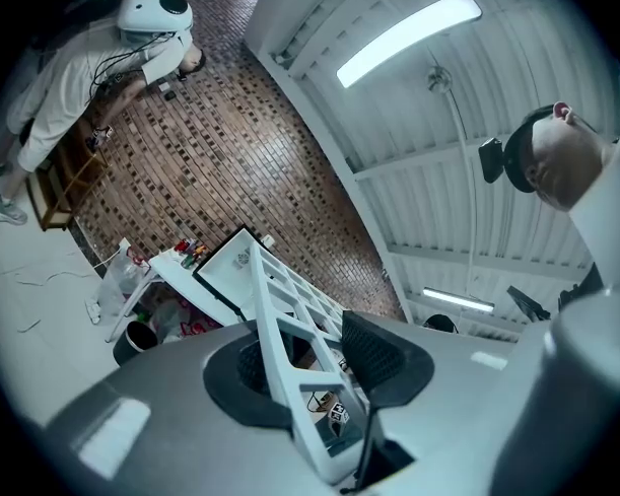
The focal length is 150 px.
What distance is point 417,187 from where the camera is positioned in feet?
5.154

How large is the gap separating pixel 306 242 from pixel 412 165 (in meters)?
1.389

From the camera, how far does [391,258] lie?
9.069 feet

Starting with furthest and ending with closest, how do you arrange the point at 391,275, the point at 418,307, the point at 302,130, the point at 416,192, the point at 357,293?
the point at 418,307
the point at 391,275
the point at 357,293
the point at 416,192
the point at 302,130

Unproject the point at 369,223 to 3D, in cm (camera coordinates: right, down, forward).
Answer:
(89.5, -36.3, 218.1)

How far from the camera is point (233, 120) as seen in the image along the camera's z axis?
1.055 m

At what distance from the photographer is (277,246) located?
4.807ft

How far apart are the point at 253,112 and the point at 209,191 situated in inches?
34.62

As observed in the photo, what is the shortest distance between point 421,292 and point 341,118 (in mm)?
3873

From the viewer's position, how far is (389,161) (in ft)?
4.805

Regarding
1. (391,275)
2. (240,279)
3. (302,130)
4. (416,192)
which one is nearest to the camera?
(240,279)

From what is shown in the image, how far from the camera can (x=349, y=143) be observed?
5.734ft

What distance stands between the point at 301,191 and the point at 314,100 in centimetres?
124.5

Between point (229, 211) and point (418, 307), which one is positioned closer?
point (229, 211)

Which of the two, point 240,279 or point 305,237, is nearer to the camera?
point 240,279

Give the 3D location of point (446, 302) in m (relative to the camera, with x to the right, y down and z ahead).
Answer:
(3.186, 1.321, 2.755)

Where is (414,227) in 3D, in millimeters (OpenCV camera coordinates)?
(1605, -304, 2065)

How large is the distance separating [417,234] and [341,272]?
1.398m

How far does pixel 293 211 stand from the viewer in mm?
1510

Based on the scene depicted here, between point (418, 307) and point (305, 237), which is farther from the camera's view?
point (418, 307)

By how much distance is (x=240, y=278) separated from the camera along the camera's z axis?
116.7 centimetres

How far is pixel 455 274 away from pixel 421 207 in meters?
1.461

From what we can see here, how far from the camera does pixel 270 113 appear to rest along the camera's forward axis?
1.209 meters
